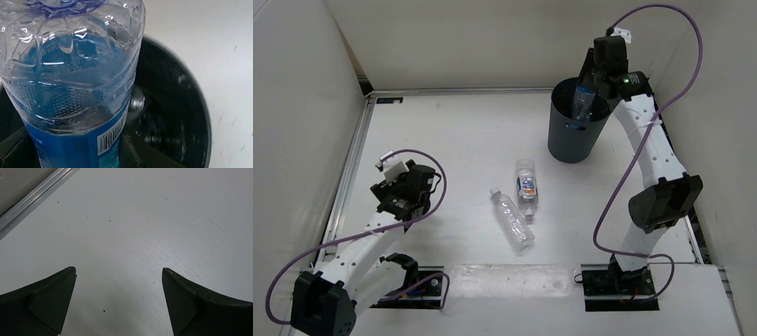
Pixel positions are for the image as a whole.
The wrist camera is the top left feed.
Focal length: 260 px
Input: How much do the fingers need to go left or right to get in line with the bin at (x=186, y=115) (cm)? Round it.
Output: Best guess: 9 centimetres to the right.
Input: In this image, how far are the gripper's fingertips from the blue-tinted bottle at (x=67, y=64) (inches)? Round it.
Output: Close to 3 inches.
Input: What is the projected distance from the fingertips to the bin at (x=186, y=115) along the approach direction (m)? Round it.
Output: 0.05 metres ahead.
